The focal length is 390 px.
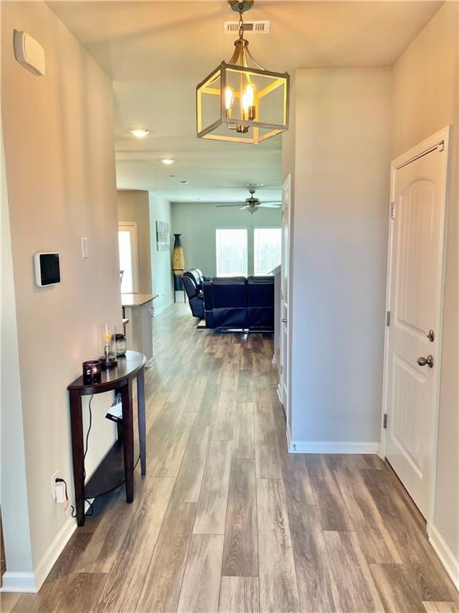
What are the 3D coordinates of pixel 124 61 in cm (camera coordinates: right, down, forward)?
(-65, -151, 243)

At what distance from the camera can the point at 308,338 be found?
9.14ft

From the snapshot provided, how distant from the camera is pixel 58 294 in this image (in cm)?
193

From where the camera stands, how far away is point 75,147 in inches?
84.1

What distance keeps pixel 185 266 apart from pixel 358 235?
8614mm

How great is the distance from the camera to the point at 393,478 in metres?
2.54

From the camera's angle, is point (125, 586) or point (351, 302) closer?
point (125, 586)

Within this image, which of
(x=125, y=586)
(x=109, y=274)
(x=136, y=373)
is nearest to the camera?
(x=125, y=586)

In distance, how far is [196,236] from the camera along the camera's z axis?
10.9 meters

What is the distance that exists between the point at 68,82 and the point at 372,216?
198 cm

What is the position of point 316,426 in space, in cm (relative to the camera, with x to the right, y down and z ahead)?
(63, 87, 286)

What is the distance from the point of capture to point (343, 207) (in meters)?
2.66

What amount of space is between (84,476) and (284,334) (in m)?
2.09

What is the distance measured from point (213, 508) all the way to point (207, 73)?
9.00 ft

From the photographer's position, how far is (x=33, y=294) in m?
1.69

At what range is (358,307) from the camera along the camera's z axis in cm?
274

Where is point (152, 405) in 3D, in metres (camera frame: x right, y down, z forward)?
(-0.74, 0.96, 3.80)

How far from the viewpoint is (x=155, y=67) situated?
2523 mm

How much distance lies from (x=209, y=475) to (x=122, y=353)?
1000mm

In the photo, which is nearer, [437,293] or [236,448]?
[437,293]

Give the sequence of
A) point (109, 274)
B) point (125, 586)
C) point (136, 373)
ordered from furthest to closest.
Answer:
point (109, 274)
point (136, 373)
point (125, 586)

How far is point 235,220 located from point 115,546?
31.5 feet

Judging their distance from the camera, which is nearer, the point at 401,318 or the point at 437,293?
the point at 437,293
